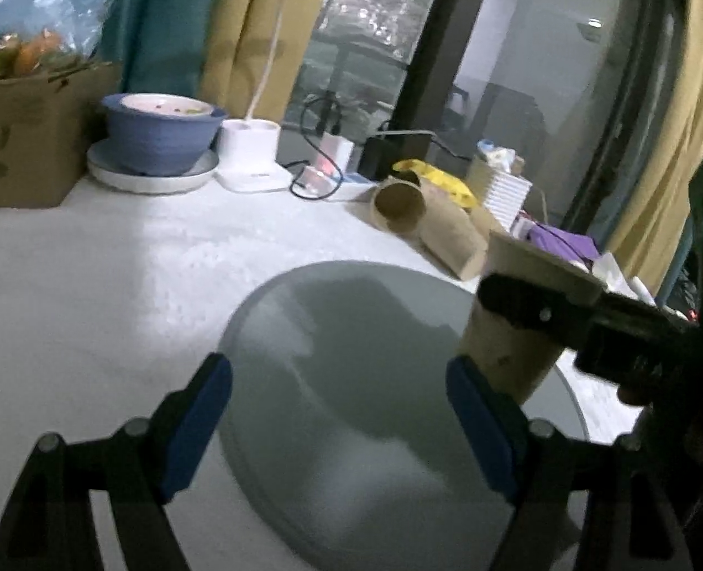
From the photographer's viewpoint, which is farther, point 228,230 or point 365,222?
point 365,222

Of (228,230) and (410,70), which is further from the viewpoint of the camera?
(410,70)

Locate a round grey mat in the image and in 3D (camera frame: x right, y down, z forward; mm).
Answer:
[366,412], at (10, 78, 198)

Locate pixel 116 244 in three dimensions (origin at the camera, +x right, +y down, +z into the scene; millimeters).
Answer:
(-200, -33, 237)

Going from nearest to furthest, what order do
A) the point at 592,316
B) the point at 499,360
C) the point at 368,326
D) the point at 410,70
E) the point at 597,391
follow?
1. the point at 592,316
2. the point at 499,360
3. the point at 368,326
4. the point at 597,391
5. the point at 410,70

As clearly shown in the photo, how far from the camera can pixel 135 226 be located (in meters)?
0.266

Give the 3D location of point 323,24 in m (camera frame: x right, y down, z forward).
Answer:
(-0.045, -0.471, 0.477)

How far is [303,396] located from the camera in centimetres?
19.2

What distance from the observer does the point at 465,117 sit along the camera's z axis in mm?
698

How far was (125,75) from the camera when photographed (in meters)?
0.340

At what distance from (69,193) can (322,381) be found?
1.097 ft

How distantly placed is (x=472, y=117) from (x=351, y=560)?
2.761ft

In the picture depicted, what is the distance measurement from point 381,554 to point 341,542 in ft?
0.068

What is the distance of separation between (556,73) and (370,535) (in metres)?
1.087

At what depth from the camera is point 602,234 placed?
42.03 inches

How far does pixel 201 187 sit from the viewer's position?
37.9 cm

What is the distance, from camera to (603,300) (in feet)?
0.537

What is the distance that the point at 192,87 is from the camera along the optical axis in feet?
1.235
